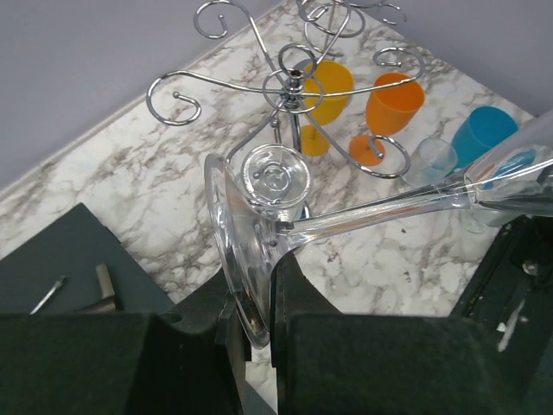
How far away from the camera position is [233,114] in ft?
2.295

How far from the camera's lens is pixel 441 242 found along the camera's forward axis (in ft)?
2.027

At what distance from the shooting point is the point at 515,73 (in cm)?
76.0

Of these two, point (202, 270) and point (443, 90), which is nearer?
point (202, 270)

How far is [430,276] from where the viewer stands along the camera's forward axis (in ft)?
1.933

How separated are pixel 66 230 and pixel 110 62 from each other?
31.0 centimetres

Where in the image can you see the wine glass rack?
(293, 79)

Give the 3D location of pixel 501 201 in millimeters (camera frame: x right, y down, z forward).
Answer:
(78, -3, 117)

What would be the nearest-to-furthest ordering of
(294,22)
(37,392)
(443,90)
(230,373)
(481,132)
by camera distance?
(37,392), (230,373), (481,132), (443,90), (294,22)

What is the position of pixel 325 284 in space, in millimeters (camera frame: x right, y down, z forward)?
(77, 121, 569)

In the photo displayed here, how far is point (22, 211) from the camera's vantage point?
0.579 m

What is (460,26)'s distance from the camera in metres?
0.772

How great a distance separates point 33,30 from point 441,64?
0.821 meters

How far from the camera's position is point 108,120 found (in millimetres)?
669

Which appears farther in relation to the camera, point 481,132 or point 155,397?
point 481,132

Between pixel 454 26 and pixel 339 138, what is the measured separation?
0.411 m

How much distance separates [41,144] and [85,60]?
0.171 meters

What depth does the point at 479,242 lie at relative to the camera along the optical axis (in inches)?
24.58
